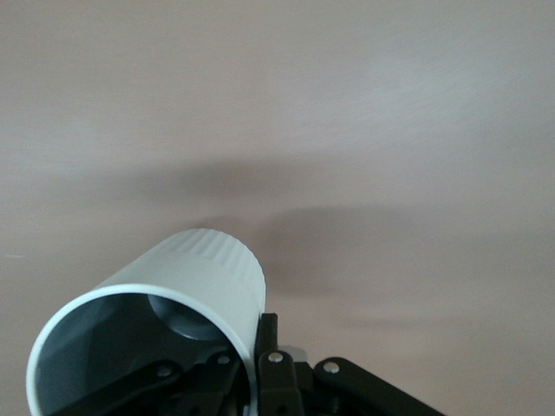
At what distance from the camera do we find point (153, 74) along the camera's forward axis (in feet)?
0.832

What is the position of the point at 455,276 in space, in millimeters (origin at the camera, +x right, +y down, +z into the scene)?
(139, 53, 263)

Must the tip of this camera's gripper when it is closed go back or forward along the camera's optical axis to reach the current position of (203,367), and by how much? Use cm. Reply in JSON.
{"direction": "back", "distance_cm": 4.9}

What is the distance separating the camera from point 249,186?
0.265 metres

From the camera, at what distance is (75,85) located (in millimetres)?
261

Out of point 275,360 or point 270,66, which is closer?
point 275,360

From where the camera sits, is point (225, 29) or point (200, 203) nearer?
point (225, 29)

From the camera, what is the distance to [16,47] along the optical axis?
0.259 meters

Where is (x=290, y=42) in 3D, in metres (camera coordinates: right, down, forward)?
(0.008, -0.120, 0.240)

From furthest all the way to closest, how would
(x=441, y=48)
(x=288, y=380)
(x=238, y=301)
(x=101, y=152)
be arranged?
(x=101, y=152) → (x=441, y=48) → (x=238, y=301) → (x=288, y=380)

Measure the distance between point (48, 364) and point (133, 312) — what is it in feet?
0.186

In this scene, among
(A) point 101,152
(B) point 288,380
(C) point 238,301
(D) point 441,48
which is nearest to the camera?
(B) point 288,380

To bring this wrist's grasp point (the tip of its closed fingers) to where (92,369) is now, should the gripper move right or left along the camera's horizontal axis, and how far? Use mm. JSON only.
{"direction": "left", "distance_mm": 72}

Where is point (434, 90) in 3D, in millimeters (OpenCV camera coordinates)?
(110, -85, 238)

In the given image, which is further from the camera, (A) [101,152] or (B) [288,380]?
(A) [101,152]

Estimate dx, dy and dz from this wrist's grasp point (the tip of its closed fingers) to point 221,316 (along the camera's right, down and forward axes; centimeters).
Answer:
(-0.9, -2.3, -4.8)

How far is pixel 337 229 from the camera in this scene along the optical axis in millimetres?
265

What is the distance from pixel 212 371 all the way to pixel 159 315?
96 mm

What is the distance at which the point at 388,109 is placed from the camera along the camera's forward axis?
9.58 inches

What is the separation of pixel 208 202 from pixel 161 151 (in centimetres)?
5.5

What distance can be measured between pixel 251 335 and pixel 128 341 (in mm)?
79

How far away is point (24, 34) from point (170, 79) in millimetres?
119

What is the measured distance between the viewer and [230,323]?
4.61 inches

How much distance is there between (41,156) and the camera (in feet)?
0.904

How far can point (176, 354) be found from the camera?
0.181 m

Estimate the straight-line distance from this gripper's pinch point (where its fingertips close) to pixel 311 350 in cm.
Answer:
14.5

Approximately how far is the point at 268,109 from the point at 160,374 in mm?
195
